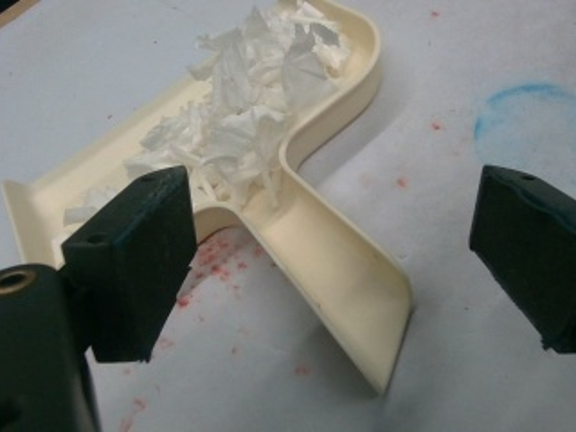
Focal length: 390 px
Input: What's the range from the camera to the surface at (290, 393) in centimetres? Leave out the unit.
Output: 12.0
Input: I'm trying to figure out if the surface at (422, 292) or the surface at (159, 26) is closer to the camera. Which?
Output: surface at (422, 292)
Input: Tell me the distance from the viewpoint to the surface at (168, 402). I need it in centimetres. Leave out the unit.
Output: 13.1
Input: I want the one farther from the camera, the surface at (355, 110) or the surface at (159, 355).
Output: surface at (355, 110)
Input: does the surface at (481, 407) sit further than 6cm away from the lens
Output: Yes.
Input: Measure the surface at (422, 292) to the surface at (290, 393), straight line. I need it in centimetres. Leave out the unit.
Output: 5.2
